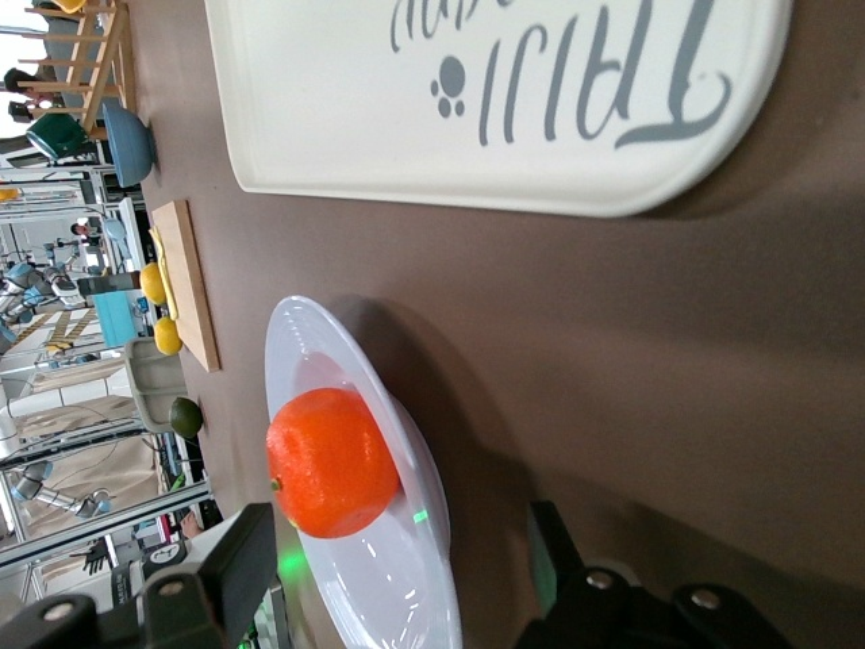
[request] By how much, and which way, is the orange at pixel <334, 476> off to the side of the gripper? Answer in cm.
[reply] Left: 3.5 cm.
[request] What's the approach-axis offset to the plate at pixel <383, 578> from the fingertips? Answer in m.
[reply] 0.121 m.
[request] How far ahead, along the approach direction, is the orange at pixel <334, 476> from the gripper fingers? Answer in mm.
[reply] 75 mm.
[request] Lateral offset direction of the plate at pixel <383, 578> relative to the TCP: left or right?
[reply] Left.
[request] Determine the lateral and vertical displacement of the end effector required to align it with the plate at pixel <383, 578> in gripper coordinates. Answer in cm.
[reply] Left: 1.8 cm and down: 9.8 cm.
